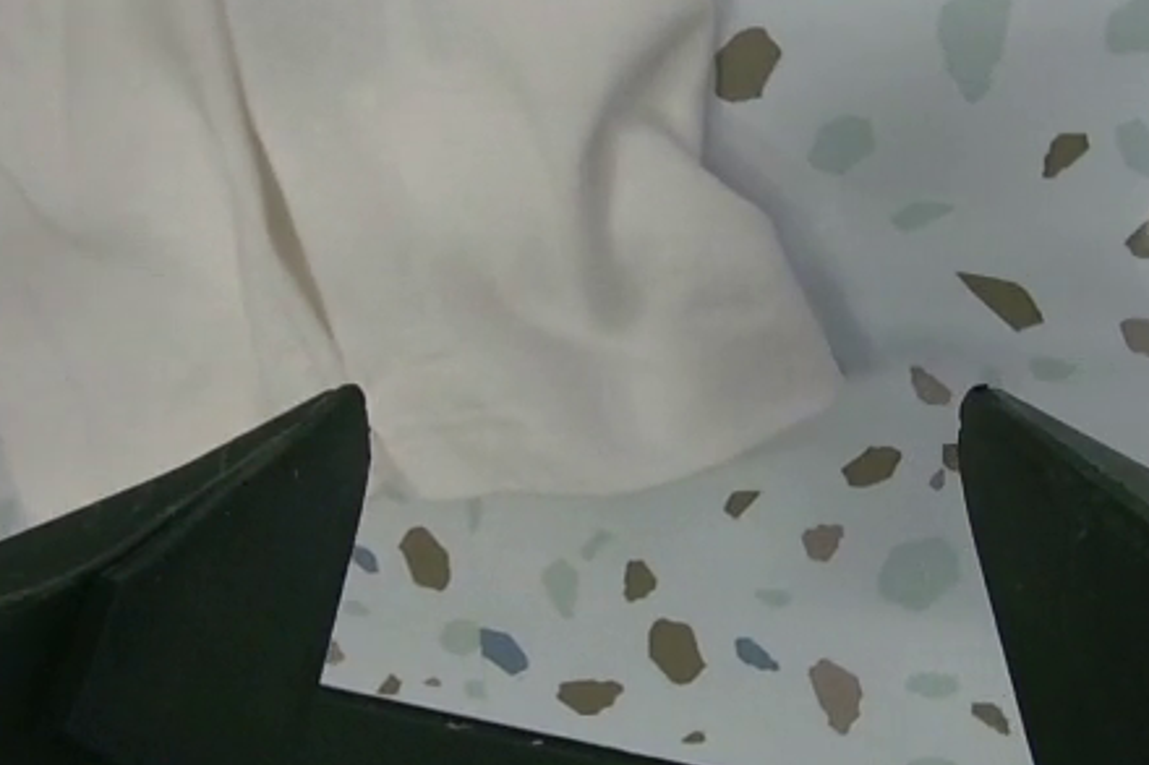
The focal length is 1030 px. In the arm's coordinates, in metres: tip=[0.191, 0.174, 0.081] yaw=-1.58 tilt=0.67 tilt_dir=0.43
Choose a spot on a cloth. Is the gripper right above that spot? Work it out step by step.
Cloth: pixel (275, 16)
Spot straight below the gripper: (778, 283)
Offset right in the image ≈ -0.119 m
Offset up in the image ≈ 0.055 m
Image right, in the arm's axes = (cos(yaw), sin(yaw)) = (cos(-1.58), sin(-1.58)) = (-0.009, -1.000)
Image up, in the arm's axes = (-sin(yaw), cos(yaw)) = (1.000, -0.009)
Move = offset right × image right + offset up × image up = -0.119 × (-0.009, -1.000) + 0.055 × (1.000, -0.009) = (0.056, 0.119) m
Target = tip + move = (0.191, 0.174) + (0.056, 0.119) = (0.247, 0.293) m
Length of the move = √(0.056² + 0.119²) = 0.132 m
Lined up (within 0.02 m)? 0.132 ≥ 0.02, so no
